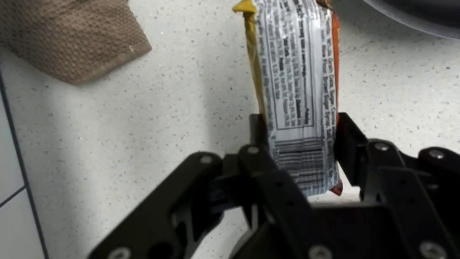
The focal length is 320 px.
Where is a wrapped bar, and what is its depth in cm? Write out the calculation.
Position in the image: (297, 68)
Edge pixels: (257, 98), (337, 77)
Apparent size = √((337 − 257)² + (98 − 77)²) = 83 px
Actual size ≈ 3.9 cm
Depth = focal length × actual size ÷ apparent size = 320 × 3.9 ÷ 83 = 15.0 cm
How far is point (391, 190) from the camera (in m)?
0.090
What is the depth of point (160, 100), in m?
0.303
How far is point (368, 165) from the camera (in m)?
0.115
